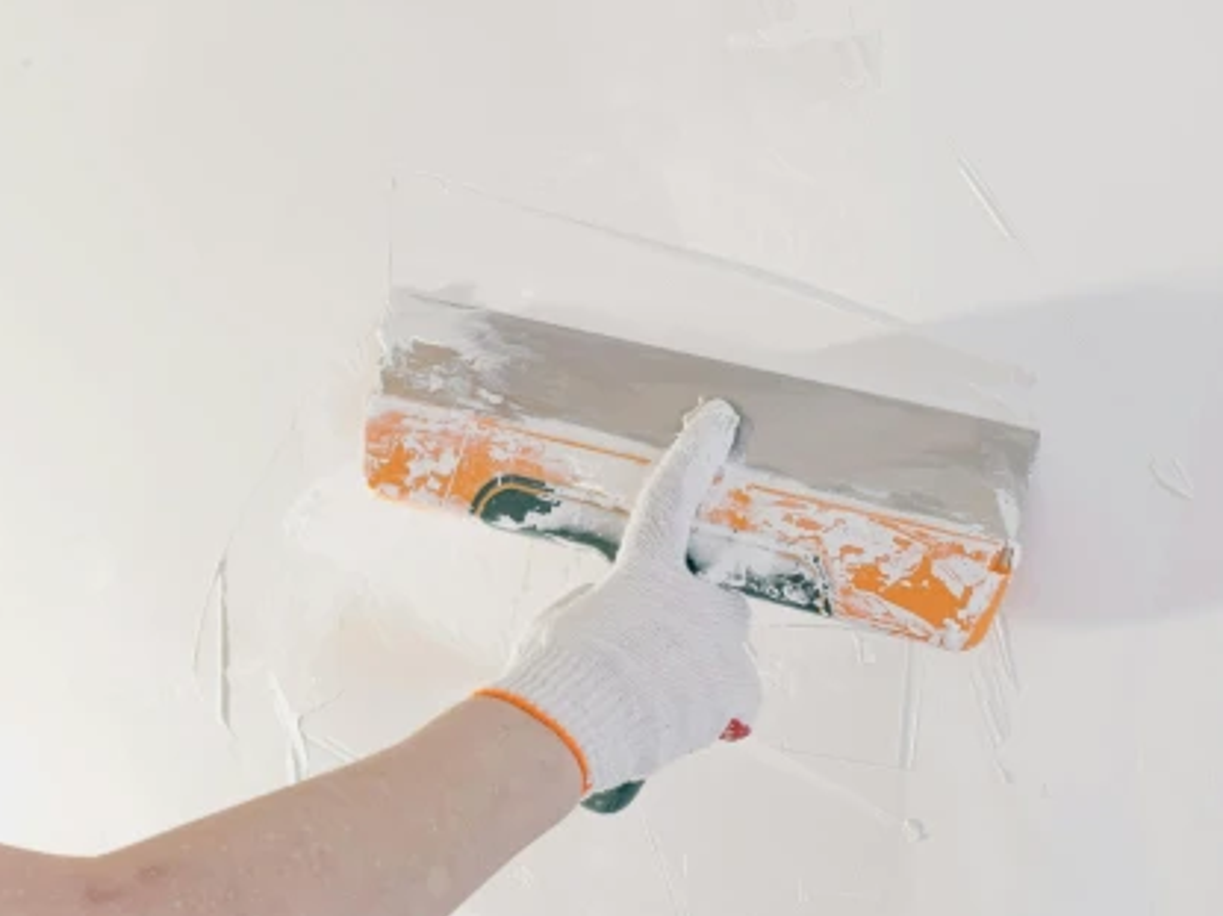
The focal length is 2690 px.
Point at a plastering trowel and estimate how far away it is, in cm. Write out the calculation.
Position in the image: (779, 496)
Opposite edges: (384, 384), (1015, 543)
Size in the image = √((1015 − 384)² + (543 − 384)²) = 651 px
True size ≈ 31.9 cm
Depth = focal length × true size / size in the image = 2690 × 31.9 / 651 = 131.8 cm
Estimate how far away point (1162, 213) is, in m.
1.210
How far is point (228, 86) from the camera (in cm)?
146.2
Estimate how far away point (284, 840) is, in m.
1.150
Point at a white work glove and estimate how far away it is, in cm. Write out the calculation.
Position in the image: (646, 634)
Opposite edges: (590, 793), (723, 404)
Size in the image = √((723 − 590)² + (793 − 404)²) = 411 px
True size ≈ 19.7 cm
Depth = focal length × true size / size in the image = 2690 × 19.7 / 411 = 128.9 cm
